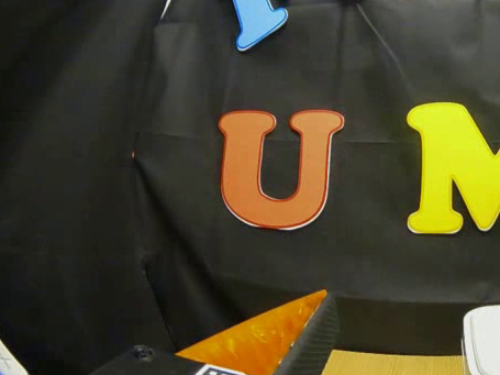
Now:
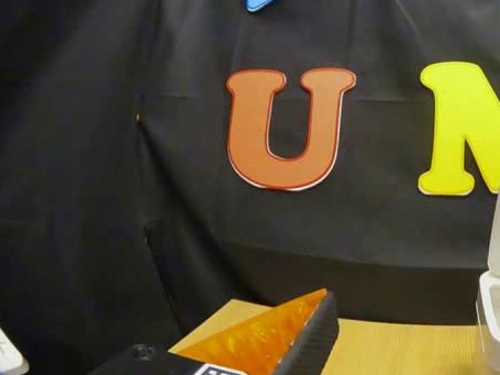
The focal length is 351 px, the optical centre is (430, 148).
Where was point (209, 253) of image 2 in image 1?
[206, 287]
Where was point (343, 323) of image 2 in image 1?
[337, 353]
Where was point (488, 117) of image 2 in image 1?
[475, 156]
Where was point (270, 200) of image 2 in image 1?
[264, 239]
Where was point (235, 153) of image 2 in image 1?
[229, 193]
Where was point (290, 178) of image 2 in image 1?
[283, 218]
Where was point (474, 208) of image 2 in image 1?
[463, 246]
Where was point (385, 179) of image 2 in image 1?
[374, 219]
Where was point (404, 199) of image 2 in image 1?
[394, 238]
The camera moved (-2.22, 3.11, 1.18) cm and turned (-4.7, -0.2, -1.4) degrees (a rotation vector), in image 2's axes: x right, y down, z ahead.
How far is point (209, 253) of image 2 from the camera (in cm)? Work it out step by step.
In image 1: (206, 287)
Lens distortion: too large to triangulate
Depth ≈ 69.0 cm
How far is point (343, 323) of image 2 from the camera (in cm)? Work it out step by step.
In image 1: (337, 353)
Lens distortion: too large to triangulate
Depth ≈ 62.0 cm
